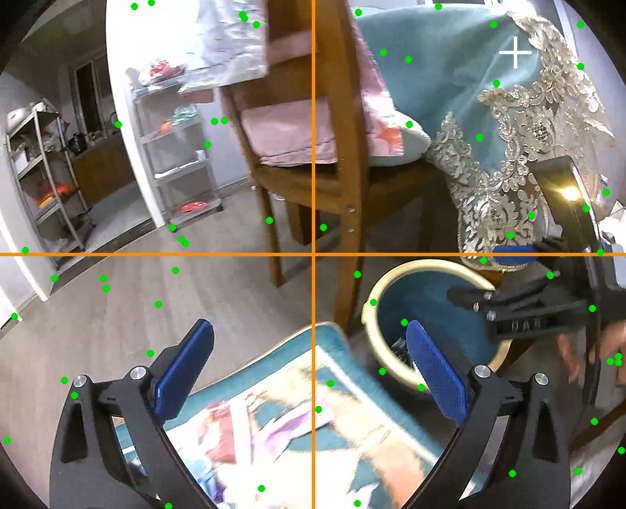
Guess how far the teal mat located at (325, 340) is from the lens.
36.5 cm
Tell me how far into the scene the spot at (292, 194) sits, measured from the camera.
48.8 cm
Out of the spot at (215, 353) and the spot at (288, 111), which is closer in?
the spot at (288, 111)
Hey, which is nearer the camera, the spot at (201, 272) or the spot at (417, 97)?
the spot at (417, 97)
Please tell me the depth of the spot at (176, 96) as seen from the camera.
94.3 cm
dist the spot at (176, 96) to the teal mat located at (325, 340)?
137.2 cm
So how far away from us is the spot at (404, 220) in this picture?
105.2 cm
